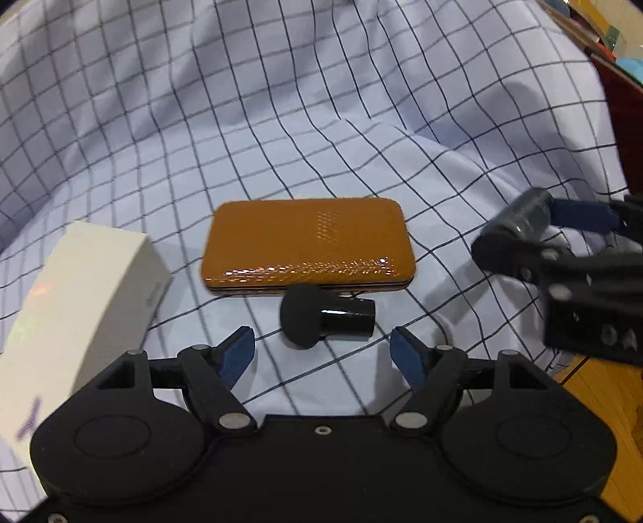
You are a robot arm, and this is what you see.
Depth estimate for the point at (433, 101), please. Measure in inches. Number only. 10.6
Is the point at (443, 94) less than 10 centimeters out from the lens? no
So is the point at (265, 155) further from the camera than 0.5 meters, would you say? no
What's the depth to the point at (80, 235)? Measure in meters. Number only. 0.167
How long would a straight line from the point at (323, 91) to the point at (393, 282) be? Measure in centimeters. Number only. 25.7
